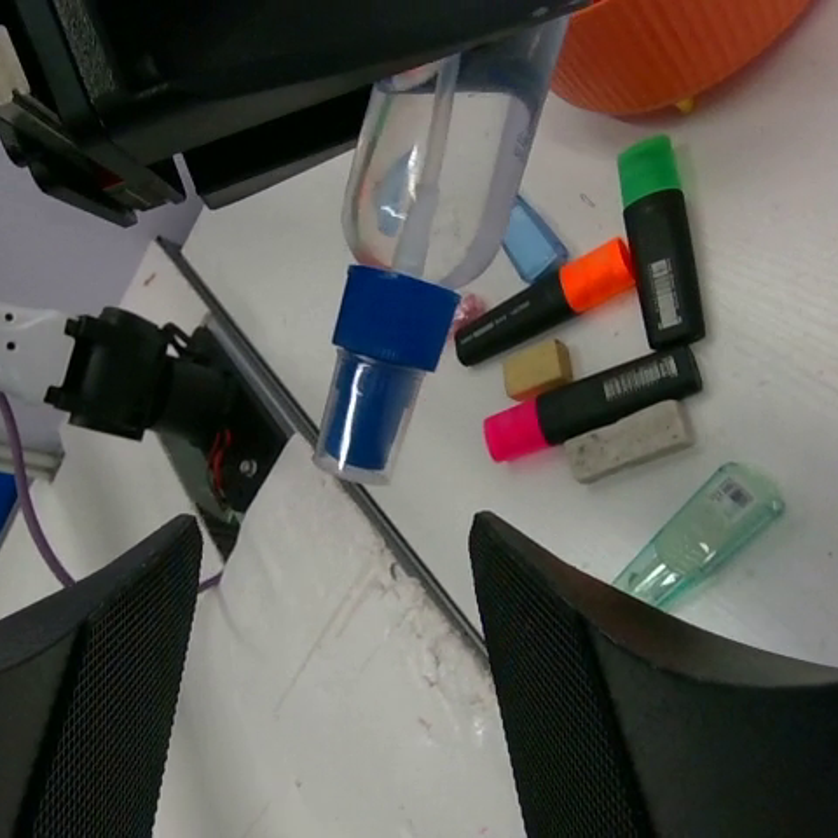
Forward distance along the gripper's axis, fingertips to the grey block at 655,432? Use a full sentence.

The gripper's remaining advance to be level with the grey block at 655,432 is 0.107 m.

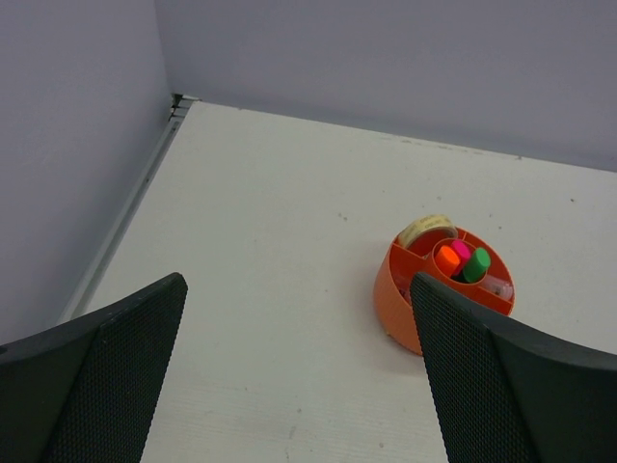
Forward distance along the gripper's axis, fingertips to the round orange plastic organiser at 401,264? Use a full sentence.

The gripper's remaining advance to be level with the round orange plastic organiser at 401,264 is 0.189 m.

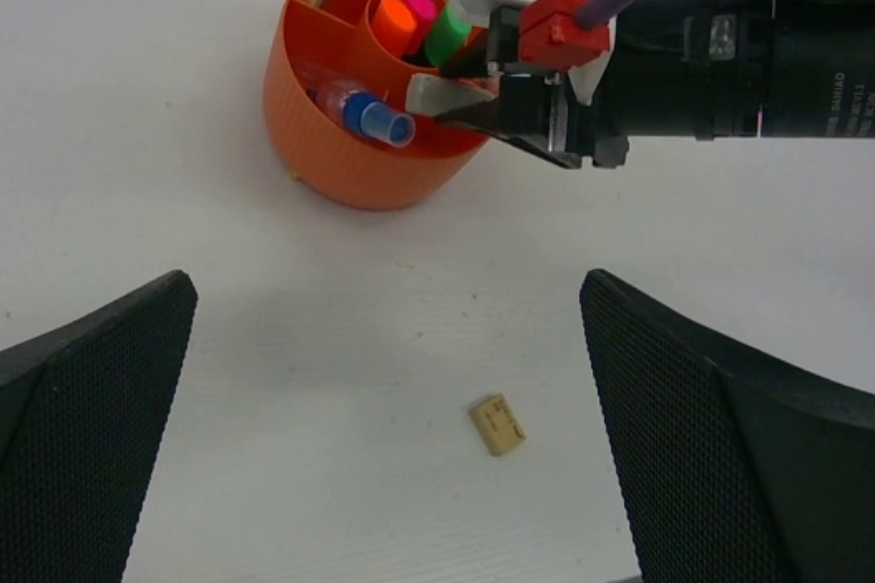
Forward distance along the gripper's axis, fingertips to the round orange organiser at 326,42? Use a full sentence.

The gripper's remaining advance to be level with the round orange organiser at 326,42 is 0.258 m.

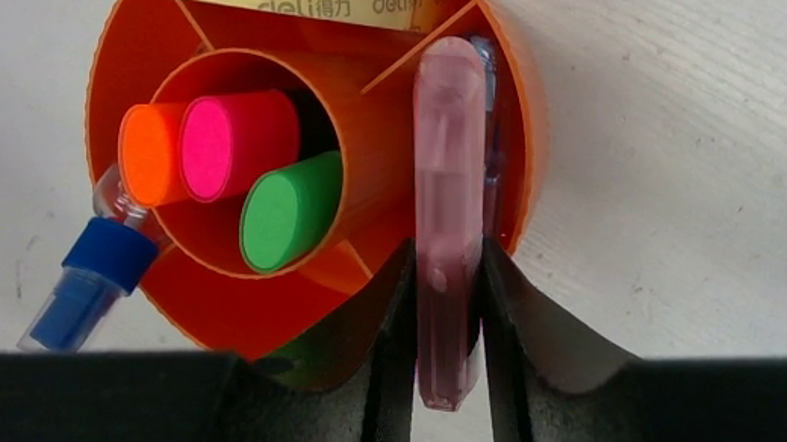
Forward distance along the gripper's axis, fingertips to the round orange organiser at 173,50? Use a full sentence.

The gripper's remaining advance to be level with the round orange organiser at 173,50 is 0.078 m.

